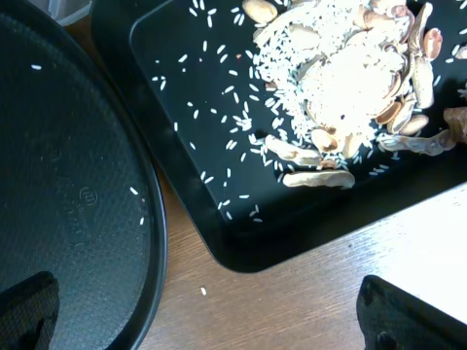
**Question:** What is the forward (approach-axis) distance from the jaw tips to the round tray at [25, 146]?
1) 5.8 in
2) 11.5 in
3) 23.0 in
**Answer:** 1

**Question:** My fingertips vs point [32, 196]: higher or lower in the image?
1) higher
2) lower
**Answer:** 2

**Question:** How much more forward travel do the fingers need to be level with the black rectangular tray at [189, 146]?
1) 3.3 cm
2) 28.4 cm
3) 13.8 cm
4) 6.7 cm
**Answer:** 3

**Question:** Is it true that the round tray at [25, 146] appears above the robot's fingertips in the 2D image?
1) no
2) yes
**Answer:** 2

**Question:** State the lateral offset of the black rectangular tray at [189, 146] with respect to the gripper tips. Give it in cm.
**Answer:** 1.3 cm left

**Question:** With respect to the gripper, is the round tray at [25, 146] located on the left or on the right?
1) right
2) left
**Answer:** 2

